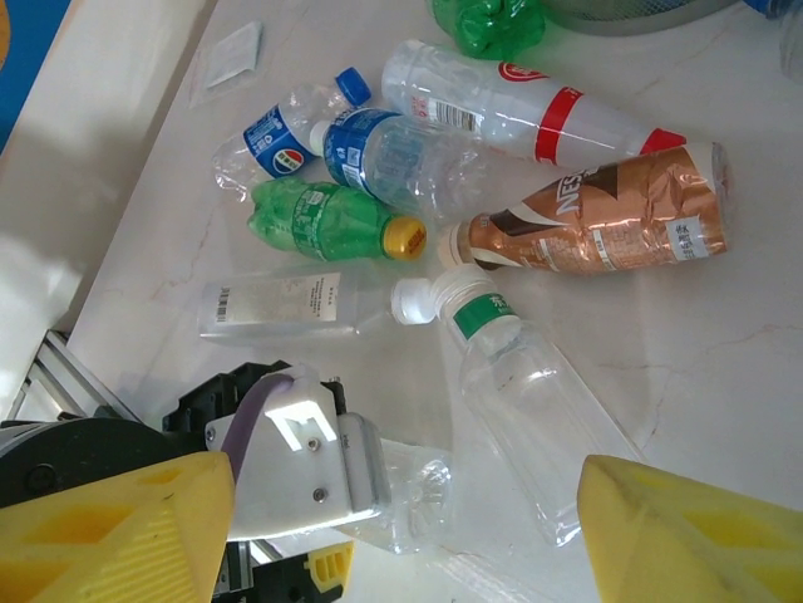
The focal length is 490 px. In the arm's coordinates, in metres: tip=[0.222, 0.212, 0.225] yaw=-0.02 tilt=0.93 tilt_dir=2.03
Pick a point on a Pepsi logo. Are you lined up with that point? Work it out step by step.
Pepsi logo: pixel (289, 161)
Where the gripper would land, going straight down: (607, 473)
Error right in the image ≈ -0.227 m
Error up in the image ≈ 0.257 m
Image right, in the arm's axes = (cos(yaw), sin(yaw)) = (cos(-0.02), sin(-0.02)) = (1.000, -0.020)
Image up, in the arm's axes = (-sin(yaw), cos(yaw)) = (0.020, 1.000)
Move = error right × image right + error up × image up = -0.227 × (1.000, -0.020) + 0.257 × (0.020, 1.000) = (-0.222, 0.262) m
Target = tip + move = (0.222, 0.212) + (-0.222, 0.262) = (0.000, 0.474) m
Length of the move = √((-0.222)² + 0.262²) = 0.343 m
Lined up (within 0.02 m)? 0.343 ≥ 0.02, so no
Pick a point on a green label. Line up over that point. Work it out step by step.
Green label: pixel (482, 314)
Where the gripper would land, going straight down: (607, 473)
Error right in the image ≈ -0.050 m
Error up in the image ≈ 0.086 m
Image right, in the arm's axes = (cos(yaw), sin(yaw)) = (cos(-0.02), sin(-0.02)) = (1.000, -0.020)
Image up, in the arm's axes = (-sin(yaw), cos(yaw)) = (0.020, 1.000)
Move = error right × image right + error up × image up = -0.050 × (1.000, -0.020) + 0.086 × (0.020, 1.000) = (-0.048, 0.087) m
Target = tip + move = (0.222, 0.212) + (-0.048, 0.087) = (0.174, 0.299) m
Length of the move = √((-0.048)² + 0.087²) = 0.099 m
Already lined up (within 0.02 m)? 0.099 ≥ 0.02, so no
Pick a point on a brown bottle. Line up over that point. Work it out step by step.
Brown bottle: pixel (602, 220)
Where the gripper would land, going straight down: (607, 473)
Error right in the image ≈ 0.022 m
Error up in the image ≈ 0.118 m
Image right, in the arm's axes = (cos(yaw), sin(yaw)) = (cos(-0.02), sin(-0.02)) = (1.000, -0.020)
Image up, in the arm's axes = (-sin(yaw), cos(yaw)) = (0.020, 1.000)
Move = error right × image right + error up × image up = 0.022 × (1.000, -0.020) + 0.118 × (0.020, 1.000) = (0.024, 0.118) m
Target = tip + move = (0.222, 0.212) + (0.024, 0.118) = (0.246, 0.330) m
Length of the move = √(0.024² + 0.118²) = 0.120 m
Already lined up (within 0.02 m)? 0.120 ≥ 0.02, so no
